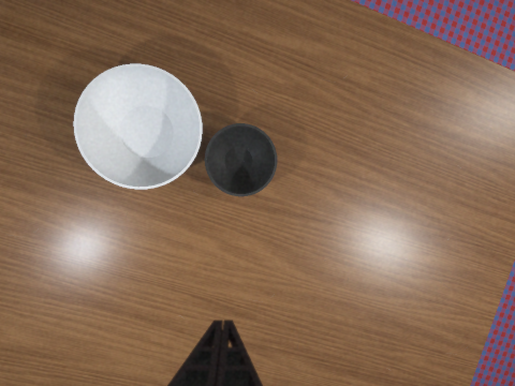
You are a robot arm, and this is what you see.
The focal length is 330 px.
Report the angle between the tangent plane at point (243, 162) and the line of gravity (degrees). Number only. 90
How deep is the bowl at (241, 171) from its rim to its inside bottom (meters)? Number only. 0.046
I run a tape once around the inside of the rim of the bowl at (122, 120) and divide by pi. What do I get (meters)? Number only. 0.166
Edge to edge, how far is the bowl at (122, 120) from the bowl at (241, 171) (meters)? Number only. 0.010
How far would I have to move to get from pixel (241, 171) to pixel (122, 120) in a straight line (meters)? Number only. 0.200
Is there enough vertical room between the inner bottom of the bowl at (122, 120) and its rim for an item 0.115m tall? No.
